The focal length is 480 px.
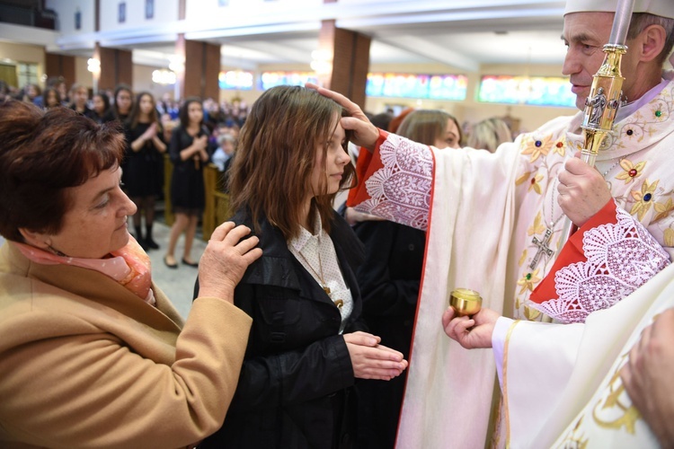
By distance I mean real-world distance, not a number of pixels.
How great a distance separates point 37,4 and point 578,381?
22.3 metres

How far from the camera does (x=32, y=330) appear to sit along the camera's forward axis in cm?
87

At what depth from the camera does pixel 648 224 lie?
124 centimetres

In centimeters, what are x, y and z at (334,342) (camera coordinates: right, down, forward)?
(-1, 32, 130)

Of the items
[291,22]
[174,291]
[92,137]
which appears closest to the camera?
[92,137]

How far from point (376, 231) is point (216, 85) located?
1289 centimetres

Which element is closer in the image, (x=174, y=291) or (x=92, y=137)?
(x=92, y=137)

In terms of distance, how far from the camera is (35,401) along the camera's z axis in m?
0.87

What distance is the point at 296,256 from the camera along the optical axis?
141 cm

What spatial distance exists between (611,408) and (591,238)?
53 cm

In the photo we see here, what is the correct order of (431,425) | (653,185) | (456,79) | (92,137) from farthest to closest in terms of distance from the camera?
(456,79) > (431,425) > (653,185) > (92,137)

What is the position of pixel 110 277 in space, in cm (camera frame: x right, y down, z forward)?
(-50, 12, 107)

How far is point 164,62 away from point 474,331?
23.2m

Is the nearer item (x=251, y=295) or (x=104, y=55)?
(x=251, y=295)

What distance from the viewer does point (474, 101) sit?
606 inches

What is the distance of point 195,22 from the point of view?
12.4 m

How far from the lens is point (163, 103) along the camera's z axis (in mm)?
14195

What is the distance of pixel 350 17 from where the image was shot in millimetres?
9312

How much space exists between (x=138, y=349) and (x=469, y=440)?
3.48 feet

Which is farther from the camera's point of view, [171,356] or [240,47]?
[240,47]

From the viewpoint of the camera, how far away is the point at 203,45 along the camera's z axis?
1306cm

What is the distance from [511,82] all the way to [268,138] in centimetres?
1482

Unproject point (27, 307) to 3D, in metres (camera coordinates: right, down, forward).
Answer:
(-0.58, 0.16, 0.90)
